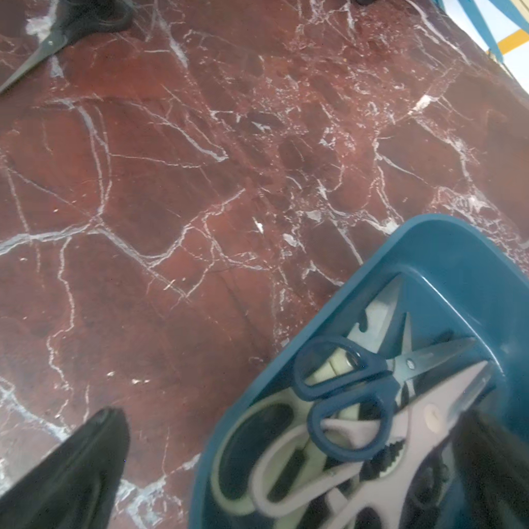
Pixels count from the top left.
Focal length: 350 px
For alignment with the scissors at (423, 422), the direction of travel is right.
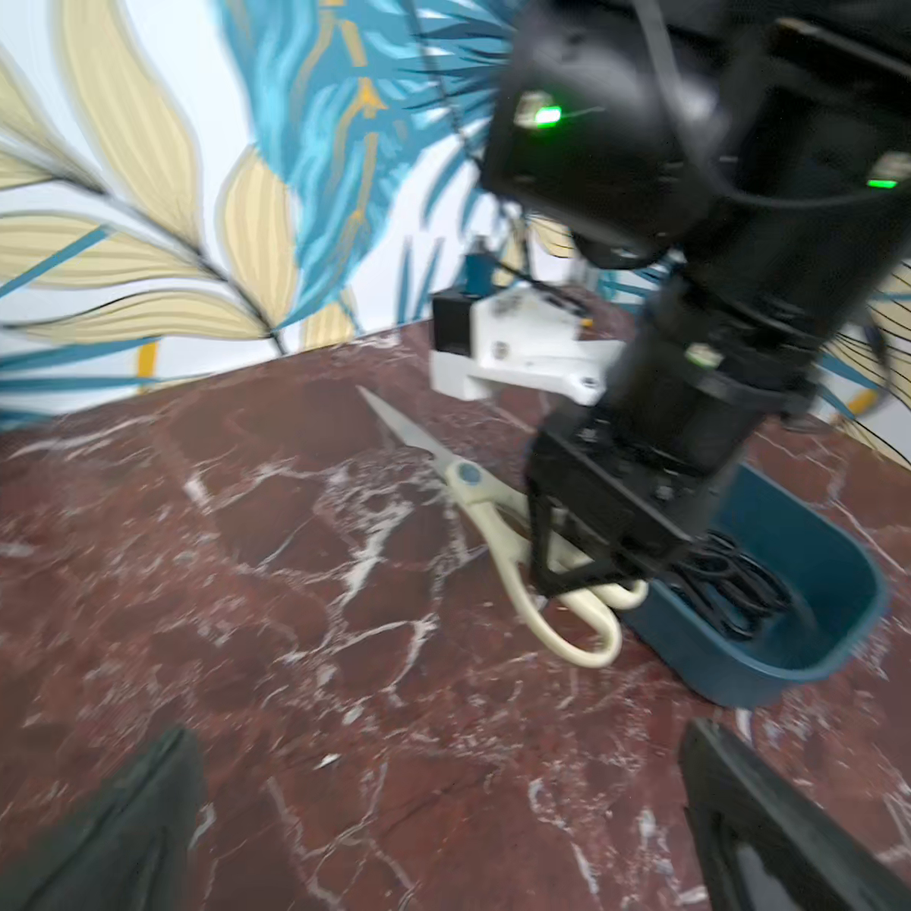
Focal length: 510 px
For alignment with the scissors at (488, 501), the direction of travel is right.
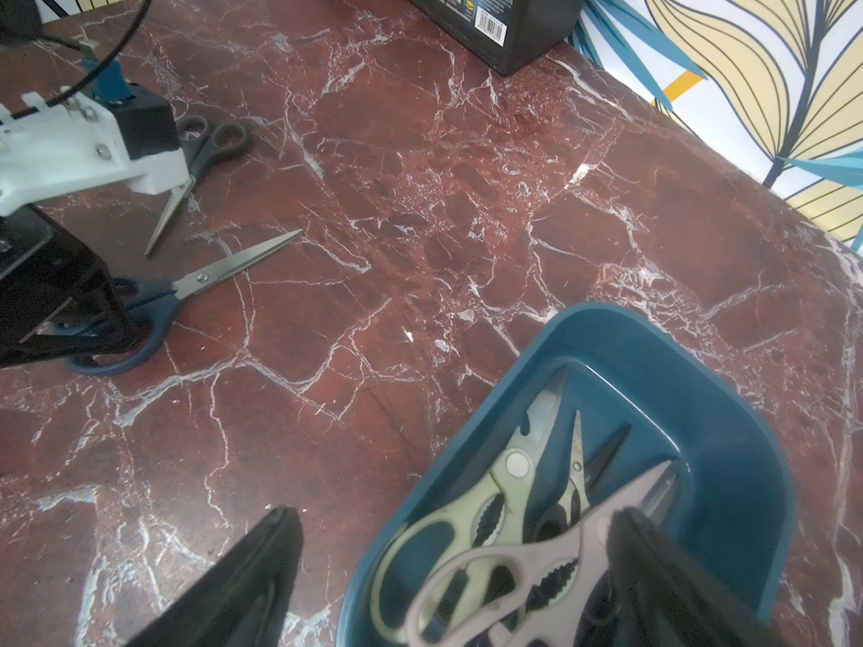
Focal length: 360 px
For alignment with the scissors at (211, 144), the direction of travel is left.
